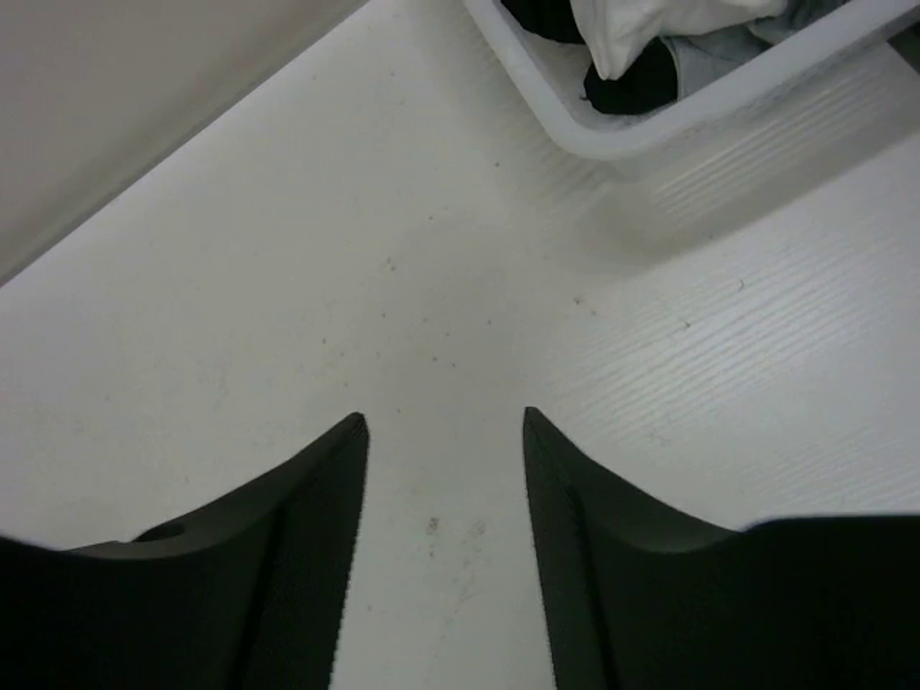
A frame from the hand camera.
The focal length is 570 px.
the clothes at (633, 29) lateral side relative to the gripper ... Right
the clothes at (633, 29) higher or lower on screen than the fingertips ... Higher
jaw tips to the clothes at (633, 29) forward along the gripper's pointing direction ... 26.1 cm
